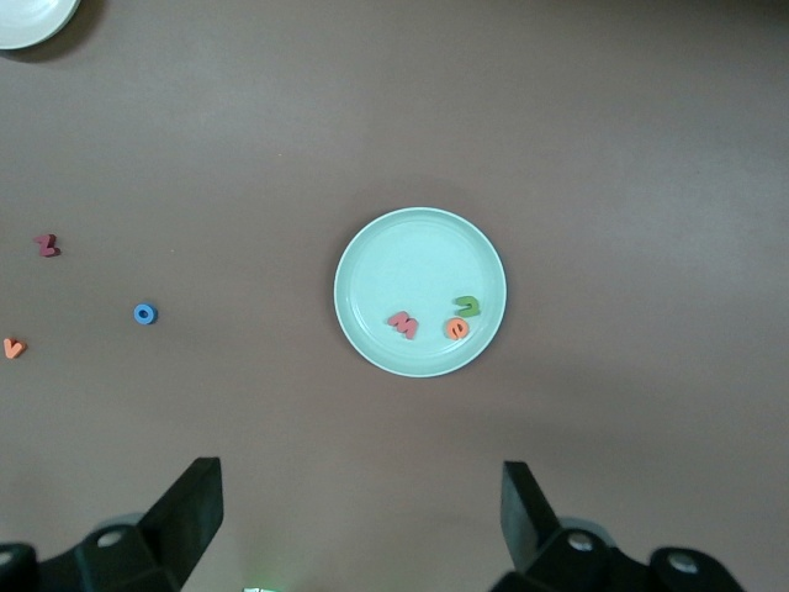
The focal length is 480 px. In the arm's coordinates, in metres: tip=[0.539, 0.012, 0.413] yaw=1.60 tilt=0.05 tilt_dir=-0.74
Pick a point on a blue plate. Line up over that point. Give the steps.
Blue plate: pixel (414, 259)
Where the gripper would land: (397, 294)
Offset right in the picture ≈ 0.020 m
Offset up in the picture ≈ 0.042 m
Picture right, in the arm's axes = (cos(yaw), sin(yaw)) = (cos(1.60), sin(1.60)) = (-0.029, 1.000)
Picture up, in the arm's axes = (-sin(yaw), cos(yaw)) = (-1.000, -0.029)
Move = offset right · picture right + offset up · picture up = 0.020 · (-0.029, 1.000) + 0.042 · (-1.000, -0.029) = (-0.043, 0.019) m
Goal = tip + move = (0.539, 0.012) + (-0.043, 0.019) = (0.496, 0.031) m
Length of the move = √((-0.043)² + 0.019²) = 0.047 m
Already lined up (within 0.02 m)? 0.047 ≥ 0.02, so no
